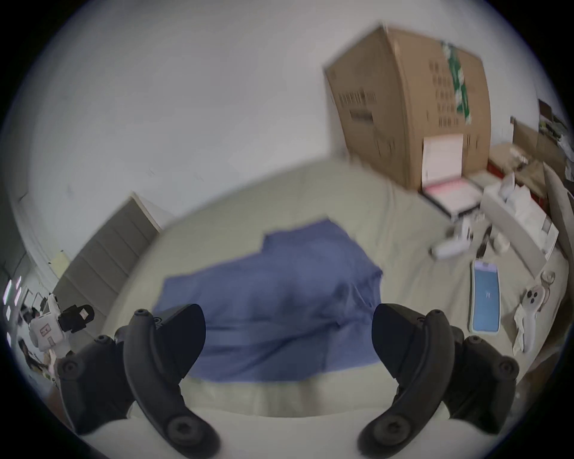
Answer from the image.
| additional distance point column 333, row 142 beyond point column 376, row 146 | 353 mm |
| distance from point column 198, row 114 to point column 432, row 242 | 1166 mm |
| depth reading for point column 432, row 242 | 291 mm |
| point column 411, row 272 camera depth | 269 mm |
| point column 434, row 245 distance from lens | 280 mm |
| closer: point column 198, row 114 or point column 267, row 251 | point column 267, row 251 |
